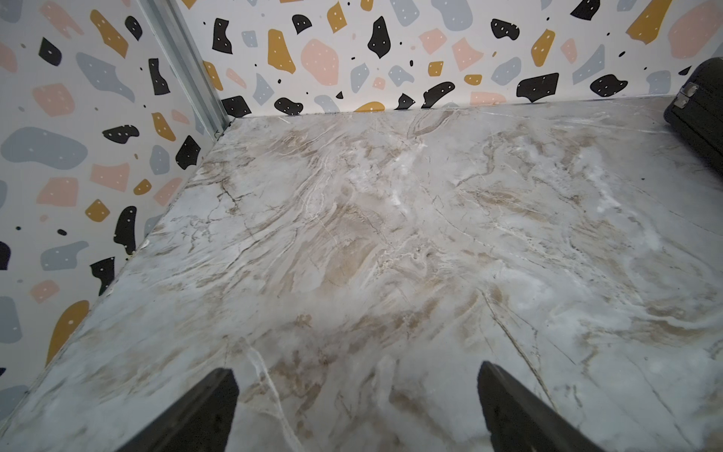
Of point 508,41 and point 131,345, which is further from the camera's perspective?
point 508,41

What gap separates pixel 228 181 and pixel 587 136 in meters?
0.44

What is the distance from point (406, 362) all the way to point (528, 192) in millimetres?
203

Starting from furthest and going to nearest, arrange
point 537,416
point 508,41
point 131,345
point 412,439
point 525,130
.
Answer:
point 508,41 → point 525,130 → point 131,345 → point 412,439 → point 537,416

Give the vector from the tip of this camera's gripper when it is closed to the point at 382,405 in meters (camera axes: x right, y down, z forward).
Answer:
(0.016, 0.048, 0.062)

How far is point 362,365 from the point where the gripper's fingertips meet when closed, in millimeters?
84

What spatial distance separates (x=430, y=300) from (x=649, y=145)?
1.041ft

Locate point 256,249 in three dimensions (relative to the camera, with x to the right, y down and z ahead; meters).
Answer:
(-0.096, 0.013, 0.243)

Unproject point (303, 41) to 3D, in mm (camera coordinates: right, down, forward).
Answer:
(-77, -260, 363)

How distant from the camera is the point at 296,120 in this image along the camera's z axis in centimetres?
39.5

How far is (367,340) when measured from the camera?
182 mm

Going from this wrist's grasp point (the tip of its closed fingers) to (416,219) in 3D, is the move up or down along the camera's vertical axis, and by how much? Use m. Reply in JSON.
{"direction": "up", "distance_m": 0.065}

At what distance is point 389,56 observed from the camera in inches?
14.62

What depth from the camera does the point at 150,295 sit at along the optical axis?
22.3 centimetres

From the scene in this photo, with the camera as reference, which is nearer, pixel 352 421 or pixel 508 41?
pixel 352 421

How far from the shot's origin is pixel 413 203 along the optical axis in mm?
261

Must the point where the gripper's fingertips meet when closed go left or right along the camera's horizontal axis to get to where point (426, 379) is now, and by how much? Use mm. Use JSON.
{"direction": "right", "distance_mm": 45}

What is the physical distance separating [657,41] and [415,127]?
340 mm

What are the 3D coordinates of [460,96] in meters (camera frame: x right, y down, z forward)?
(0.164, -0.207, 0.404)

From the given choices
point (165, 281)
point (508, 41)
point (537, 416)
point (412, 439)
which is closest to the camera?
point (537, 416)

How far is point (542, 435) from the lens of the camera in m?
0.06

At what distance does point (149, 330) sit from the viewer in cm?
20.2

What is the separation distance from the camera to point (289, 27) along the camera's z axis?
1.157 feet

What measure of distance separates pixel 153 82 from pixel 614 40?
2.079ft

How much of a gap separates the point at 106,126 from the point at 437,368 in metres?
0.42

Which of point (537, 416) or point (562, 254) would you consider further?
point (562, 254)

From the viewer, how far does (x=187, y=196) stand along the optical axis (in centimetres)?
30.3
